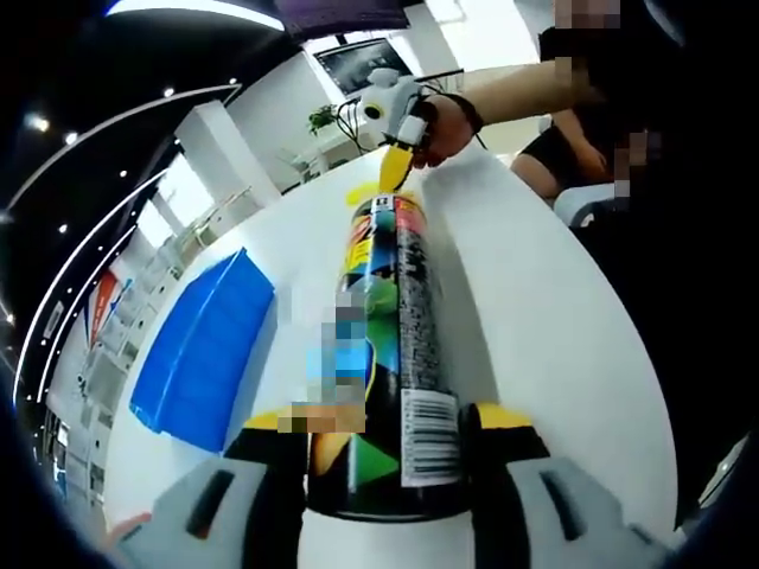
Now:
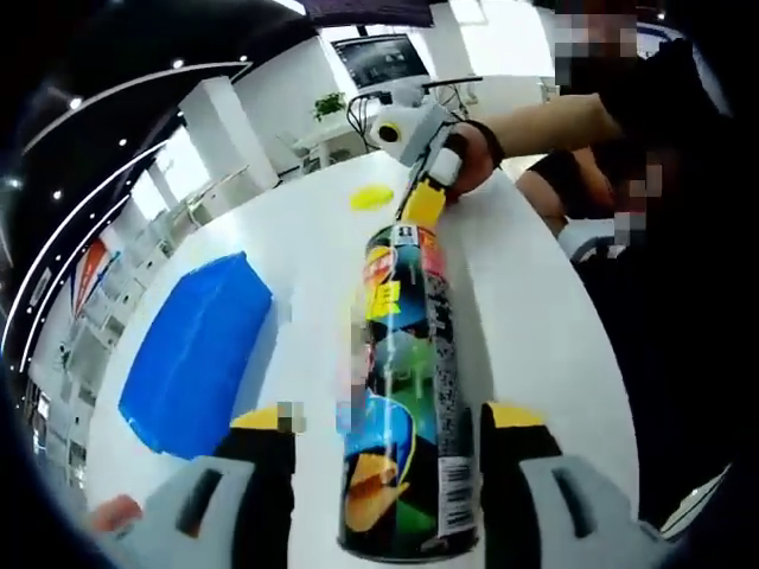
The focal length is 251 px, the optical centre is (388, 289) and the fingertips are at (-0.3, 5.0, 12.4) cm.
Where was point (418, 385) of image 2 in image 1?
[384, 318]
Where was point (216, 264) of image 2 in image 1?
[219, 264]
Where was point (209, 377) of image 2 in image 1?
[211, 365]
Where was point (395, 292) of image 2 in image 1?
[368, 246]
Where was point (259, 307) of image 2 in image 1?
[261, 302]
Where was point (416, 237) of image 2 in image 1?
[392, 204]
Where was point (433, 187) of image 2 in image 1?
[401, 148]
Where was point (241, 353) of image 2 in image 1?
[243, 345]
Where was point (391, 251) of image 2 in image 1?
[368, 218]
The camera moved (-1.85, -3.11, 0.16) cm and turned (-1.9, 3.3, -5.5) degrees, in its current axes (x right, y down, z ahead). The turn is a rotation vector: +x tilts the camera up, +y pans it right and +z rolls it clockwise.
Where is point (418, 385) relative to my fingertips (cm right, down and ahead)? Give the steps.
Match in image 1: (384, 318)
Lens distortion: small
With the camera's turn undone = (384, 318) rotated by (1.9, -3.3, 5.5) degrees = (367, 308)
Shift in y = 308 - 385 = -77 px
Pixels from centre = 308 - 289 = 19 px
Depth = (focal length * move down - pixels from centre * move ahead) / shift = (251 * (-3.11) - 19 * 0.16) / (-77) = (-780.61 - 3.04) / (-77) = -783.65 / (-77) = 10.2 cm
Right of the camera ≈ 1.3 cm
Down from the camera ≈ 4.2 cm
From the fingertips = (right, down, depth) - fingertips = (1.3, 4.2, 10.2) - (-0.3, 5.0, 12.4) = (1.6, -0.8, -2.2) cm
Is that point where the fingertips would close? yes
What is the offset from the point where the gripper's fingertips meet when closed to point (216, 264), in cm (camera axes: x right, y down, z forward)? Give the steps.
Match in image 1: (219, 264)
Lens distortion: too large to triangulate
Estimated depth ≈ 25.9 cm
Right of the camera ≈ -21.6 cm
Down from the camera ≈ -3.1 cm
From the fingertips = (right, down, depth) - fingertips = (-21.6, -3.1, 25.9) - (-0.3, 5.0, 12.4) = (-21.3, -8.1, 13.5) cm
Is that point where the fingertips would close? no
